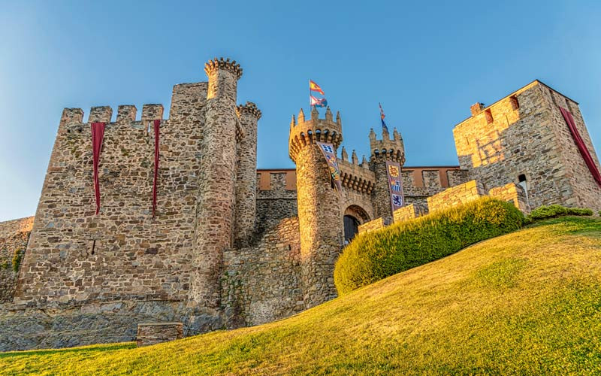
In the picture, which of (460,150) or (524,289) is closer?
(524,289)

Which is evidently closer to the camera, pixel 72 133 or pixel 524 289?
pixel 524 289

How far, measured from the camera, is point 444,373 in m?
5.82

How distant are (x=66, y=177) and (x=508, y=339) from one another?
70.1 ft

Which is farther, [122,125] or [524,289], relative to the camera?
[122,125]

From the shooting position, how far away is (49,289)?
736 inches

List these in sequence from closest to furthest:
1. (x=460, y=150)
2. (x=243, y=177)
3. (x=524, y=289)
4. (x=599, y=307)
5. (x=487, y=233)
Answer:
1. (x=599, y=307)
2. (x=524, y=289)
3. (x=487, y=233)
4. (x=243, y=177)
5. (x=460, y=150)

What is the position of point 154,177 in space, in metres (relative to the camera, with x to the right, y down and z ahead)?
(-7.34, -0.51, 21.05)

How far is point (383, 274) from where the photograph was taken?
13.6 m

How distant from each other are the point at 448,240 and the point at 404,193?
635 inches

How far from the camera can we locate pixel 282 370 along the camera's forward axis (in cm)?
711

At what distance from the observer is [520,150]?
23.3 meters

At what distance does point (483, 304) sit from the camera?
7.63 m

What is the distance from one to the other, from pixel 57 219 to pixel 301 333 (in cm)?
1625

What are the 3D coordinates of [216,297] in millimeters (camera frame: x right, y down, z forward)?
(-3541, 4621, 17703)

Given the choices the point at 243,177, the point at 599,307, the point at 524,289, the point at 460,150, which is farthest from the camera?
the point at 460,150

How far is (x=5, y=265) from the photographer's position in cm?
1995

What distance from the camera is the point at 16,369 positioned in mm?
10133

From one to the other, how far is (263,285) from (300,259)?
1977 millimetres

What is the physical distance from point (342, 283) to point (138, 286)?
9667 mm

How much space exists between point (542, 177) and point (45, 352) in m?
22.9

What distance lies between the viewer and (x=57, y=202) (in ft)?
67.7

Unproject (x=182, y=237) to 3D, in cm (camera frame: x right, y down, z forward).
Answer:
(-556, 233, 1980)
